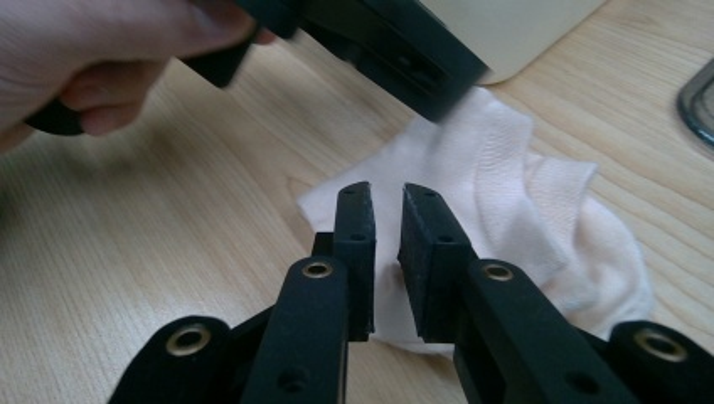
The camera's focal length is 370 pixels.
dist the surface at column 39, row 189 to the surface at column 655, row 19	335 millimeters
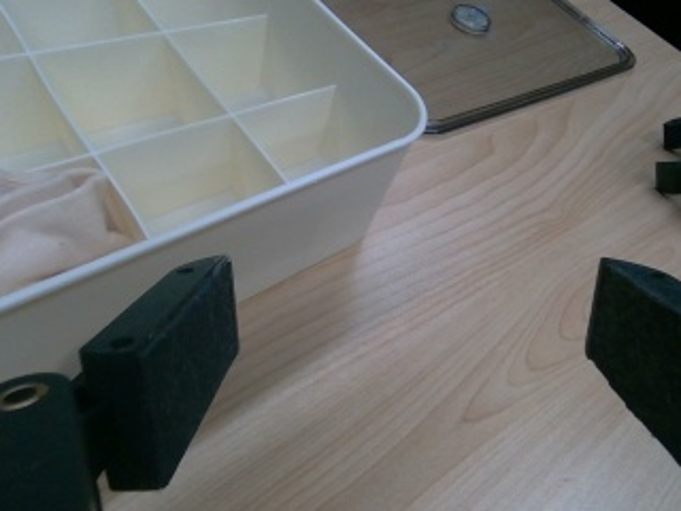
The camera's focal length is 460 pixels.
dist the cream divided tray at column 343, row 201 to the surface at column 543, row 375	131 millimeters
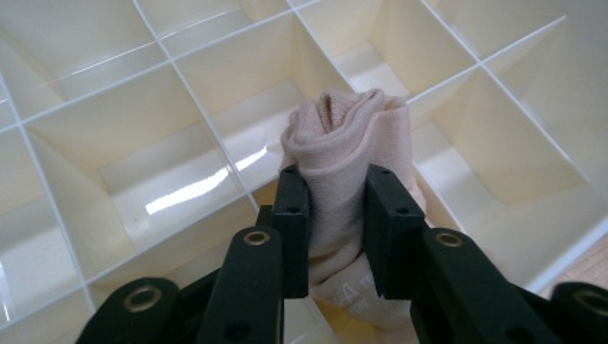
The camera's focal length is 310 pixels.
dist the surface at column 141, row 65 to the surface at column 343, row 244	153 millimeters
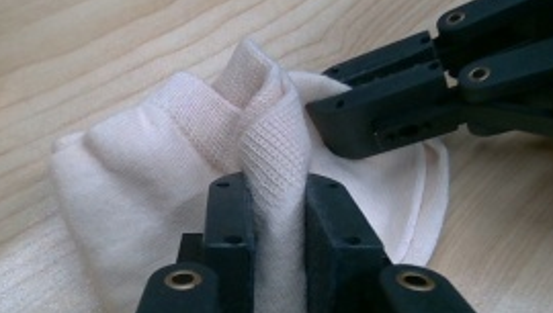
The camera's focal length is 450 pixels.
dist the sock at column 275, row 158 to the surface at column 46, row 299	73 millimeters
